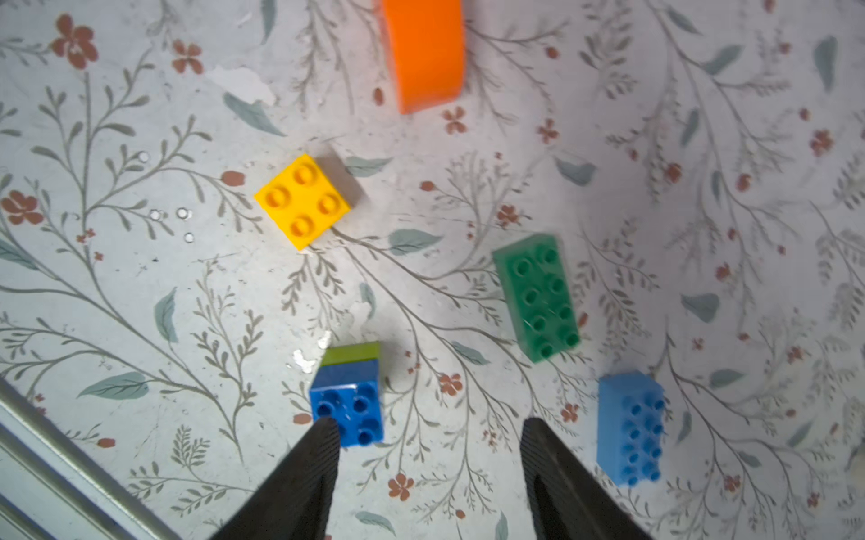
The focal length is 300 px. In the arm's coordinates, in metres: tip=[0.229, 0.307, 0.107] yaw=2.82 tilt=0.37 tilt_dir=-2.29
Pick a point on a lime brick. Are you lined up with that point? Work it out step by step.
Lime brick: at (352, 353)
Where the gripper would land: (409, 334)
Gap right in the picture ~ -0.033 m
Gap up in the picture ~ -0.006 m
Picture right, in the arm's axes = (cos(yaw), sin(yaw)) = (cos(2.82), sin(2.82)) = (-0.949, 0.316)
Picture up, in the arm's axes = (-sin(yaw), cos(yaw)) = (-0.316, -0.949)
Move = gap right * picture right + gap up * picture up = -0.033 * (-0.949, 0.316) + (-0.006) * (-0.316, -0.949) = (0.033, -0.005) m
Goal = tip + move = (0.229, 0.307) + (0.033, -0.005) = (0.262, 0.302) m
Distance to move = sqrt(0.033**2 + (-0.005)**2) = 0.033 m
Lined up (within 0.02 m)? 0.033 >= 0.02, so no
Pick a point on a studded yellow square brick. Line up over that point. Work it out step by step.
Studded yellow square brick: at (303, 200)
Where the gripper would land: (409, 334)
Gap right in the picture ~ -0.052 m
Gap up in the picture ~ 0.072 m
Picture right, in the arm's axes = (cos(yaw), sin(yaw)) = (cos(2.82), sin(2.82)) = (-0.949, 0.316)
Picture up, in the arm's axes = (-sin(yaw), cos(yaw)) = (-0.316, -0.949)
Move = gap right * picture right + gap up * picture up = -0.052 * (-0.949, 0.316) + 0.072 * (-0.316, -0.949) = (0.027, -0.085) m
Goal = tip + move = (0.229, 0.307) + (0.027, -0.085) = (0.256, 0.222) m
Distance to move = sqrt(0.027**2 + (-0.085)**2) = 0.089 m
Lined up already (within 0.02 m)? 0.089 >= 0.02, so no
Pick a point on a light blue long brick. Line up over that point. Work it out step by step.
Light blue long brick: at (629, 428)
Where the gripper would land: (409, 334)
Gap right in the picture ~ 0.138 m
Gap up in the picture ~ -0.058 m
Picture right, in the arm's axes = (cos(yaw), sin(yaw)) = (cos(2.82), sin(2.82)) = (-0.949, 0.316)
Picture up, in the arm's axes = (-sin(yaw), cos(yaw)) = (-0.316, -0.949)
Move = gap right * picture right + gap up * picture up = 0.138 * (-0.949, 0.316) + (-0.058) * (-0.316, -0.949) = (-0.113, 0.099) m
Goal = tip + move = (0.229, 0.307) + (-0.113, 0.099) = (0.116, 0.406) m
Distance to move = sqrt((-0.113)**2 + 0.099**2) = 0.150 m
Lined up already (within 0.02 m)? 0.150 >= 0.02, so no
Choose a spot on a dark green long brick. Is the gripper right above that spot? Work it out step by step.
Dark green long brick: at (538, 297)
Where the gripper would land: (409, 334)
Gap right in the picture ~ 0.069 m
Gap up in the picture ~ 0.025 m
Picture right, in the arm's axes = (cos(yaw), sin(yaw)) = (cos(2.82), sin(2.82)) = (-0.949, 0.316)
Picture up, in the arm's axes = (-sin(yaw), cos(yaw)) = (-0.316, -0.949)
Move = gap right * picture right + gap up * picture up = 0.069 * (-0.949, 0.316) + 0.025 * (-0.316, -0.949) = (-0.073, -0.002) m
Goal = tip + move = (0.229, 0.307) + (-0.073, -0.002) = (0.156, 0.305) m
Distance to move = sqrt((-0.073)**2 + (-0.002)**2) = 0.073 m
Lined up (within 0.02 m)? 0.073 >= 0.02, so no
